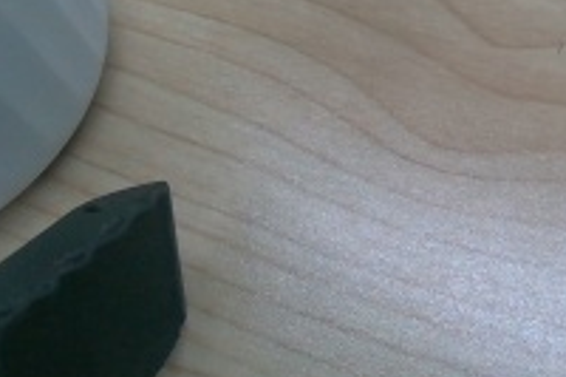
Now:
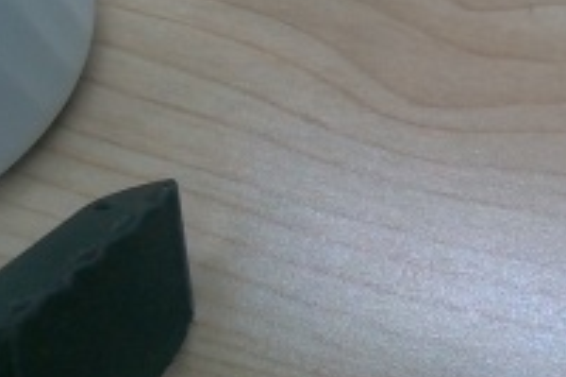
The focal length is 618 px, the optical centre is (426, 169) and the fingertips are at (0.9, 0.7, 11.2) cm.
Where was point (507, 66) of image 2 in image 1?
[534, 109]
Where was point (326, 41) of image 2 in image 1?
[347, 74]
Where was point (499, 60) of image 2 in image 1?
[525, 103]
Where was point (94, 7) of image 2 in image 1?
[108, 27]
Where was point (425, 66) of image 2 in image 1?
[449, 106]
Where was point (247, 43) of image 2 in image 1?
[264, 74]
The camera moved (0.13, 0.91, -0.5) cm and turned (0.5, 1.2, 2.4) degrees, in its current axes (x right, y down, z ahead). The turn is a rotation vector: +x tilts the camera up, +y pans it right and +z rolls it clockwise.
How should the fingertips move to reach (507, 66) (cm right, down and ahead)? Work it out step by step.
Match in image 1: (534, 109)
Lens distortion: small
Without the rotation = (534, 109) rotated by (-0.5, -1.2, -2.4) degrees = (518, 110)
Parallax in y = 110 - 66 = 44 px
Pixels from centre = 110 - 169 = -59 px
Depth = (focal length × move down - pixels from centre × move ahead) / parallax = (618 × 0.91 - (-59) × (-0.5)) / 44 = (562.38 - 29.5) / 44 = 532.88 / 44 = 12.1 cm
Right of the camera = (x - centre x) × depth / focal length = (507 - 426) × 12.1 / 618 = 1.6 cm
Down from the camera = (y - centre y) × depth / focal length = (66 - 169) × 12.1 / 618 = -2.0 cm
From the fingertips = (right, down, depth) - fingertips = (1.6, -2.0, 12.1) - (0.9, 0.7, 11.2) = (0.7, -2.7, 0.9) cm
Would closing now pinch that exact spot? no
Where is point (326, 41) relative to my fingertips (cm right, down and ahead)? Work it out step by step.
Match in image 1: (347, 74)
Lens distortion: small
Without the rotation = (347, 74) rotated by (-0.5, -1.2, -2.4) degrees = (330, 83)
Parallax in y = 83 - 41 = 42 px
Pixels from centre = 83 - 169 = -86 px
Depth = (focal length × move down - pixels from centre × move ahead) / parallax = (618 × 0.91 - (-86) × (-0.5)) / 42 = (562.38 - 43) / 42 = 519.38 / 42 = 12.4 cm
Right of the camera = (x - centre x) × depth / focal length = (326 - 426) × 12.4 / 618 = -2.0 cm
Down from the camera = (y - centre y) × depth / focal length = (41 - 169) × 12.4 / 618 = -2.6 cm
From the fingertips = (right, down, depth) - fingertips = (-2.0, -2.6, 12.4) - (0.9, 0.7, 11.2) = (-2.9, -3.3, 1.2) cm
Would closing now pinch that exact spot? no
